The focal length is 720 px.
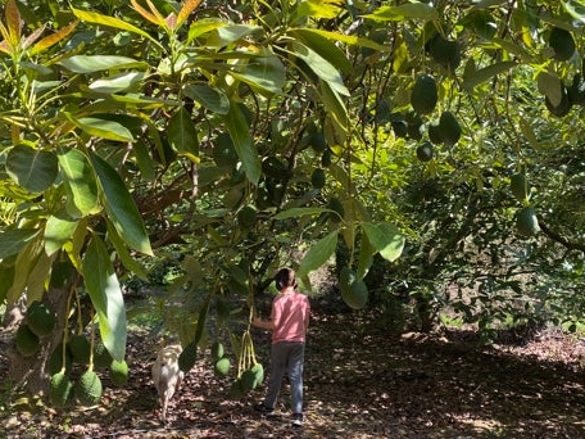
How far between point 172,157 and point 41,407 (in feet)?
13.6

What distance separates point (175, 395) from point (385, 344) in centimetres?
334

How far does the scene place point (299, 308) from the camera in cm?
545

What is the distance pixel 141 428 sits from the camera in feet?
16.1

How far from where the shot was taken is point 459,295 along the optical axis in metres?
6.16

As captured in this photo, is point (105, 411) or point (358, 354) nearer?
point (105, 411)

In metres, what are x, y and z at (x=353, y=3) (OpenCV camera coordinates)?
(0.12, -0.43, 1.41)

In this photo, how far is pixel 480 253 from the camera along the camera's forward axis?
646 cm

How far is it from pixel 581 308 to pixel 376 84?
3984mm

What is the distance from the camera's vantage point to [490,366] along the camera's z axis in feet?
24.6

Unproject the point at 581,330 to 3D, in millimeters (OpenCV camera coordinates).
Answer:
(4184, 1607, 10225)

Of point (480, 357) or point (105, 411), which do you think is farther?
point (480, 357)

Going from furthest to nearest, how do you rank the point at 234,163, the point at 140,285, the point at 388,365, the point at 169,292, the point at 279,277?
the point at 140,285 → the point at 388,365 → the point at 279,277 → the point at 169,292 → the point at 234,163

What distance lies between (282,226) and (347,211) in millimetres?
2114

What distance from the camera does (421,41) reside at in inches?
54.4

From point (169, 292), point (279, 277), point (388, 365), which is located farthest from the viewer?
point (388, 365)

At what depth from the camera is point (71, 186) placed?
802 millimetres

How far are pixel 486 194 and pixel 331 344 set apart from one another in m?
3.21

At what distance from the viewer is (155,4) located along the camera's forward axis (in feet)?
4.11

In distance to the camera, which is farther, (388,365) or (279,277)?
(388,365)

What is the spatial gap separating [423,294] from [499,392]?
1.28m

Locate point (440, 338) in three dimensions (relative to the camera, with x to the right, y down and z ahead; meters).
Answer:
(1.83, 1.47, 8.83)

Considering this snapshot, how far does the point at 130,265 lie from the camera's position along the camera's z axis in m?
0.99
